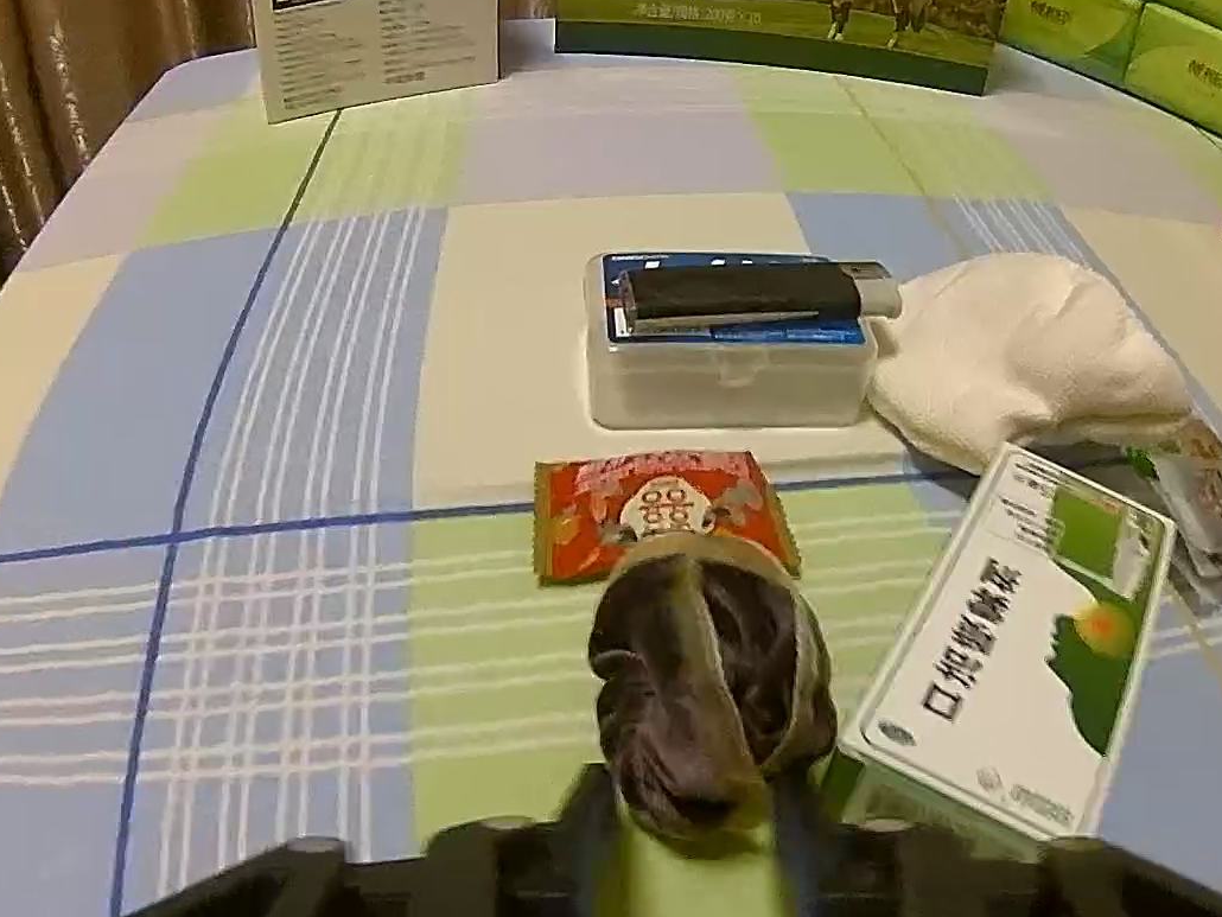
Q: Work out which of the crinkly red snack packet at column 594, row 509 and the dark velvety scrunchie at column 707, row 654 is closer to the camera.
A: the dark velvety scrunchie
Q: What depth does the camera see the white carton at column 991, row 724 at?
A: 170 mm
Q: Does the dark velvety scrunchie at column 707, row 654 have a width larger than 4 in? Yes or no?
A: no
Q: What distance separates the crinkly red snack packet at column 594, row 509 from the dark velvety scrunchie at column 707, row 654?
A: 91 mm
